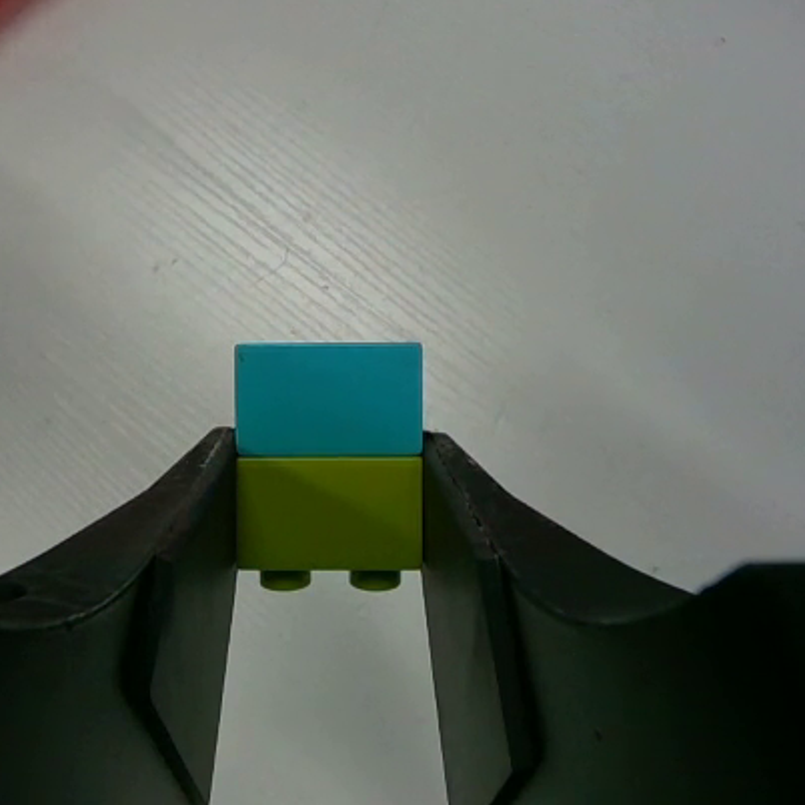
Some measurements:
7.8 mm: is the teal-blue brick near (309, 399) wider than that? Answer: Yep.
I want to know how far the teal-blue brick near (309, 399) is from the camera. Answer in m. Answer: 0.133 m.
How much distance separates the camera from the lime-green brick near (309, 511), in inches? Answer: 5.2 in.
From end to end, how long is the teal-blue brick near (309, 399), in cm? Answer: 3.1 cm.
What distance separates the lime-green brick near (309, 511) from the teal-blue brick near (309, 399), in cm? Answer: 1.9 cm.
